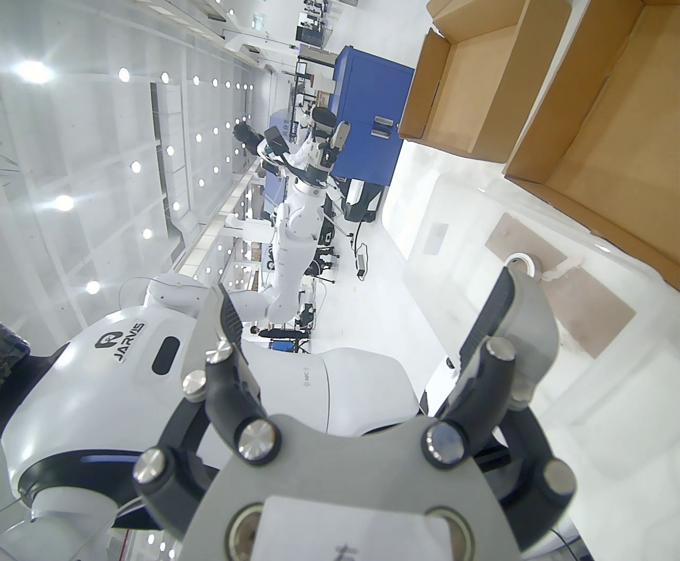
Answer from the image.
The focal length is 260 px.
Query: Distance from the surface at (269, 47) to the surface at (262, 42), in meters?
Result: roughly 0.222 meters
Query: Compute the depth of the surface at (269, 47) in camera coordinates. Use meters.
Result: roughly 5.917 meters
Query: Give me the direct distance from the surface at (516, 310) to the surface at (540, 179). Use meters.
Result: roughly 0.318 meters
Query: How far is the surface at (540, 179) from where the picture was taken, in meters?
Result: roughly 0.312 meters
